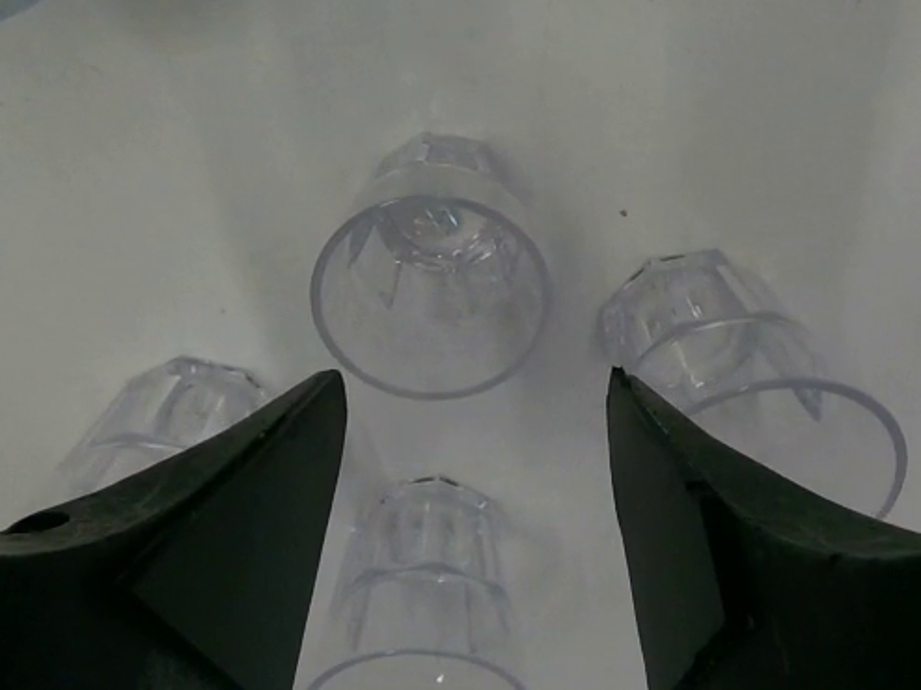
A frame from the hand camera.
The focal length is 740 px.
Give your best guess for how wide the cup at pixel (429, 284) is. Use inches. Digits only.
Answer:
3.0
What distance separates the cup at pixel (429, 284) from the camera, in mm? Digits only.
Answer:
271
